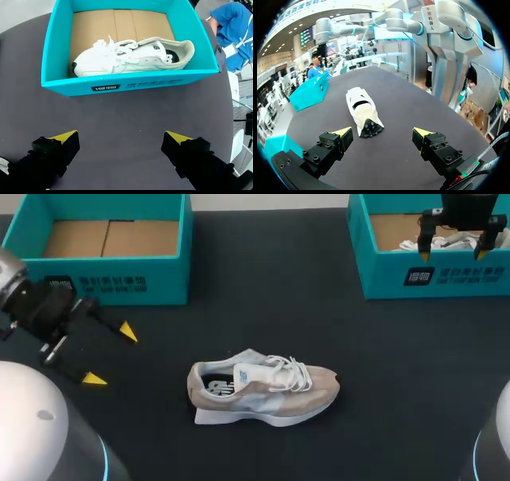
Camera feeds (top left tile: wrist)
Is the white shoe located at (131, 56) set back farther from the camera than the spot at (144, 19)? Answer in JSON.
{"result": false}
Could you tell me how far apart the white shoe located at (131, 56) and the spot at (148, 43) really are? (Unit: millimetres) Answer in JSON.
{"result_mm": 55}
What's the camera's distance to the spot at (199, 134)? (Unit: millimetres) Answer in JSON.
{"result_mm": 341}
